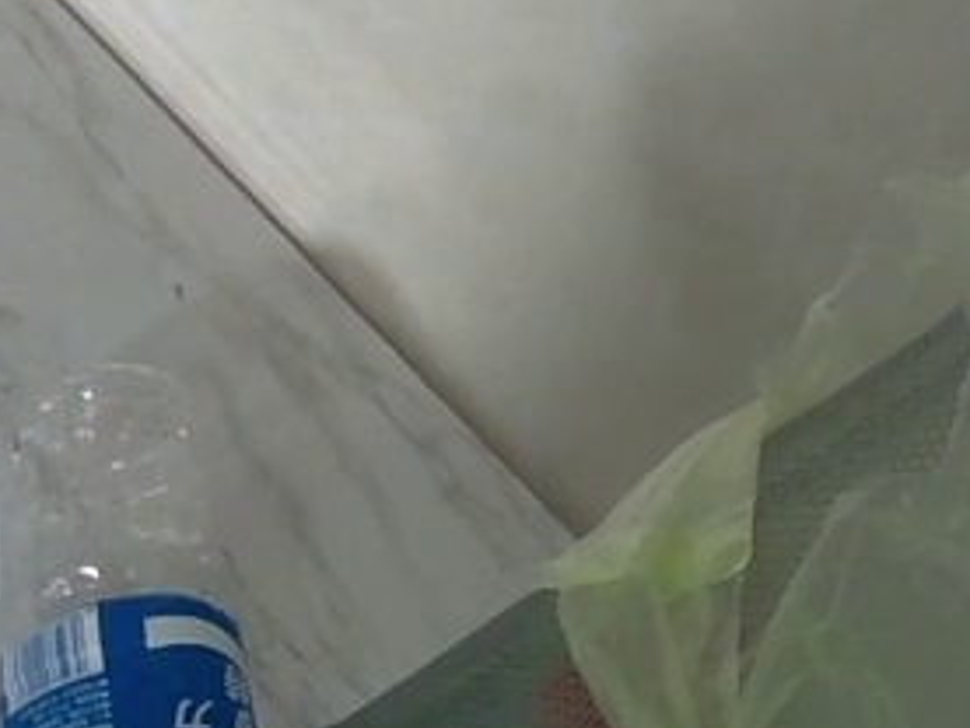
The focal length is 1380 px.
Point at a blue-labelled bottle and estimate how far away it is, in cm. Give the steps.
Location: (127, 719)
Opposite edges: (0, 706), (248, 682)
Size in the image = √((248 − 0)² + (706 − 682)²) = 249 px
True size ≈ 6.1 cm
Depth = focal length × true size ÷ size in the image = 1380 × 6.1 ÷ 249 = 33.8 cm
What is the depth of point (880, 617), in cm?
22.3
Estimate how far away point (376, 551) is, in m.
0.540
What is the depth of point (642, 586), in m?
0.287
